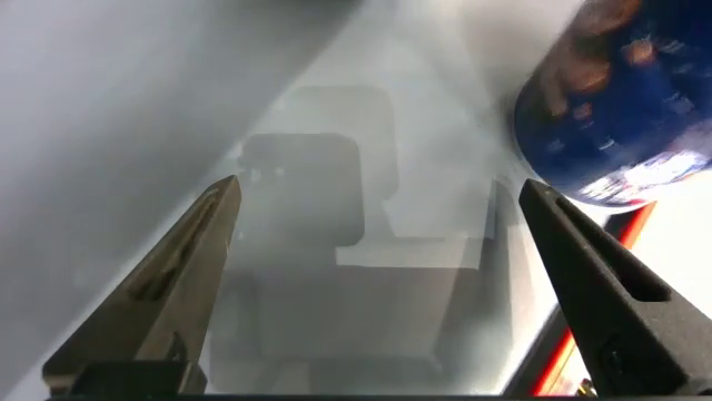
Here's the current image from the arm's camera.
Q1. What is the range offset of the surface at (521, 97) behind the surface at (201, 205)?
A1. 3.6 centimetres.

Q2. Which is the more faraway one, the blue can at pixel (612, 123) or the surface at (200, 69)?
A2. The surface at (200, 69).

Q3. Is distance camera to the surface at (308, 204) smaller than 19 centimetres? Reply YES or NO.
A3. YES.

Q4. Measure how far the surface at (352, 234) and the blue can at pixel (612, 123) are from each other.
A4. 9.1 centimetres.

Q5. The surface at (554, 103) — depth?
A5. 11.6 centimetres.

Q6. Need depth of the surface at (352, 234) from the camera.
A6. 14.2 centimetres.

